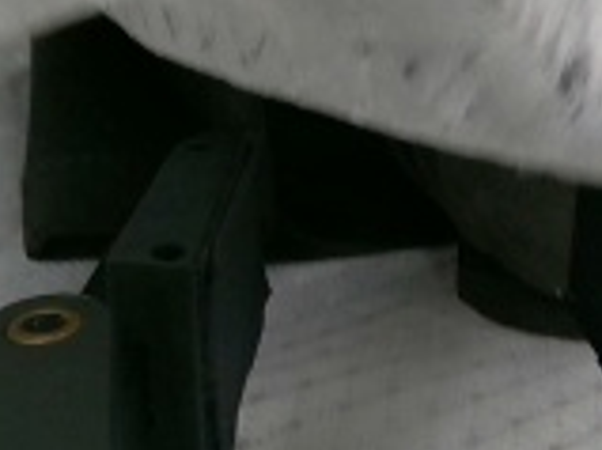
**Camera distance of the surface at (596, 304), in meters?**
Its depth is about 0.098 m.

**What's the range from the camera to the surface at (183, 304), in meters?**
Estimated at 0.078 m.

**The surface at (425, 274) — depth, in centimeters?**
That's 15.2 cm.

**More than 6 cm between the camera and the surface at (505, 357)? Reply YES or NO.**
YES

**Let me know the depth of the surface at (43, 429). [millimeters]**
About 63 mm from the camera.

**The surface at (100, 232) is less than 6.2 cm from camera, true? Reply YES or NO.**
NO

